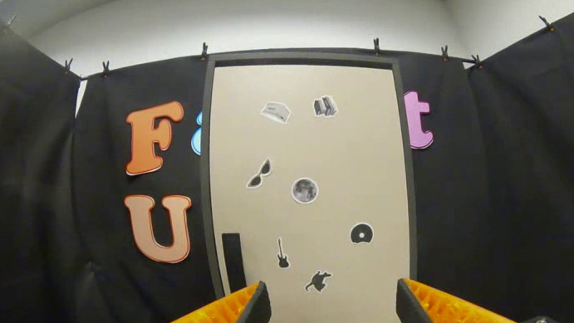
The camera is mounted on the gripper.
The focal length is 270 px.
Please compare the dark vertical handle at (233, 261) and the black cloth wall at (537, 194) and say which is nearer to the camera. dark vertical handle
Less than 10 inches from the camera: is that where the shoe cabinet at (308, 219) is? No.
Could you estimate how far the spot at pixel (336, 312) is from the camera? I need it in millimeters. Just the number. 398
